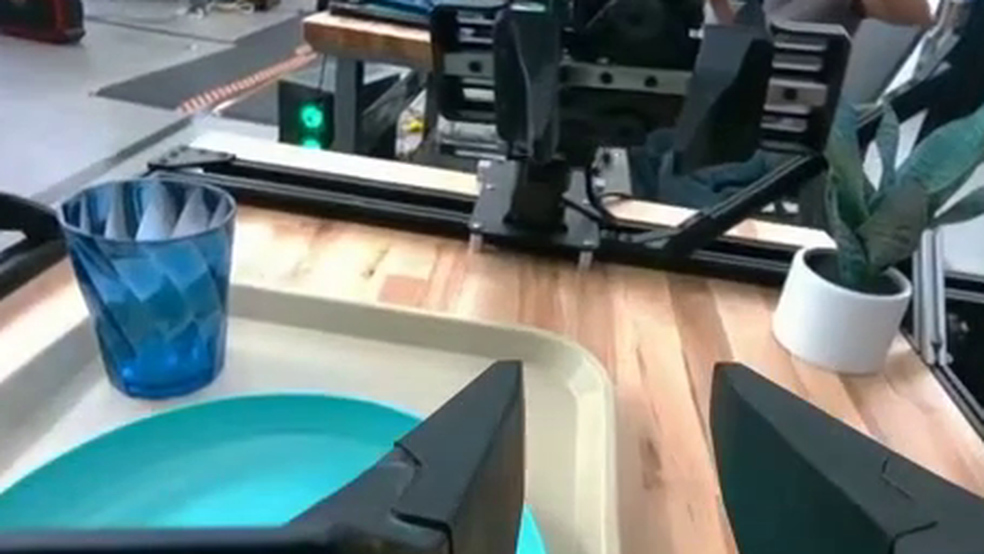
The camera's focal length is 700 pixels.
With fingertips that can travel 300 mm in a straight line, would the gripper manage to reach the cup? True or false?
False.

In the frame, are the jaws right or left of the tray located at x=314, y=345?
Right.

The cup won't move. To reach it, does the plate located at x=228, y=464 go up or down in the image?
Up.

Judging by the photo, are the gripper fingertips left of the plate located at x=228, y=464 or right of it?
Right.

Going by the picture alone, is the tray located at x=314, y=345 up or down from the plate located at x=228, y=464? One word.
Up.

